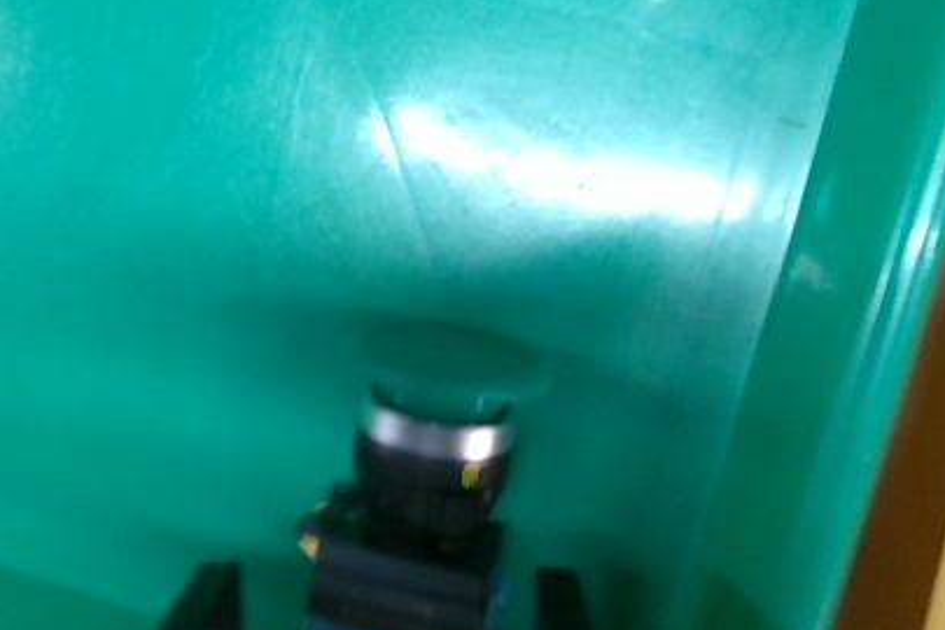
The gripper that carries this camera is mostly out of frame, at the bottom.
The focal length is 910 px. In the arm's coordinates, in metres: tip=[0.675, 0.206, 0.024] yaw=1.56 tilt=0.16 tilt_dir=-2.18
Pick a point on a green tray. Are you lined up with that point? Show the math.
Green tray: pixel (152, 57)
Spot straight below the gripper: (392, 617)
Offset right in the picture ≈ -0.055 m
Offset up in the picture ≈ 0.109 m
Picture right, in the arm's axes = (cos(yaw), sin(yaw)) = (cos(1.56), sin(1.56)) = (0.011, 1.000)
Picture up, in the arm's axes = (-sin(yaw), cos(yaw)) = (-1.000, 0.011)
Move = offset right × picture right + offset up × picture up = -0.055 × (0.011, 1.000) + 0.109 × (-1.000, 0.011) = (-0.110, -0.054) m
New position = tip + move = (0.675, 0.206) + (-0.110, -0.054) = (0.565, 0.152) m
Distance to move = √((-0.110)² + (-0.054)²) = 0.123 m
Lined up (within 0.02 m)? 0.123 ≥ 0.02, so no
